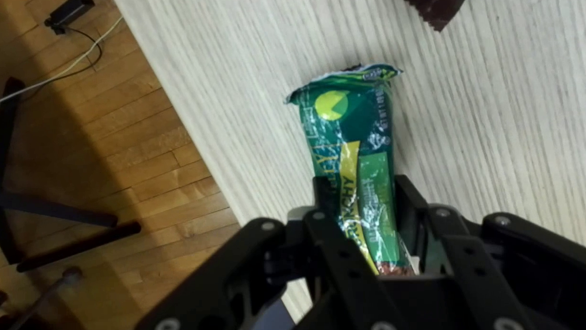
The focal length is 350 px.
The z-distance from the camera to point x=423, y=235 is 12.9 centimetres.
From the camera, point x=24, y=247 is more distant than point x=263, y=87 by 118.8 centimetres.
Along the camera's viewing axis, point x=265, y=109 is 19.2 centimetres out.
